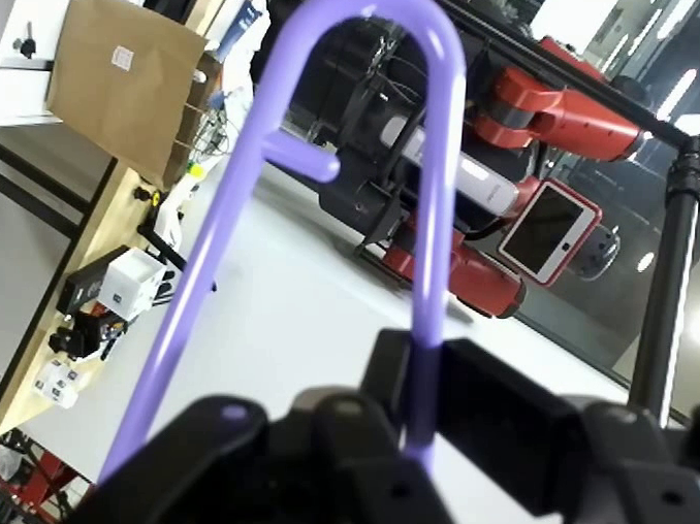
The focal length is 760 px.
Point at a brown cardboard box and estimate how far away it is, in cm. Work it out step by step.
Location: (127, 96)
Edge pixels: (56, 60), (199, 115)
Size in the image = √((199 - 56)² + (115 - 60)²) = 153 px
Physical size ≈ 28.4 cm
Distance = focal length × physical size / size in the image = 760 × 28.4 / 153 = 141.1 cm
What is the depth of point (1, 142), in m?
2.196
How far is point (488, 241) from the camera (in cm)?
233.1
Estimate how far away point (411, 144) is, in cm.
221.9
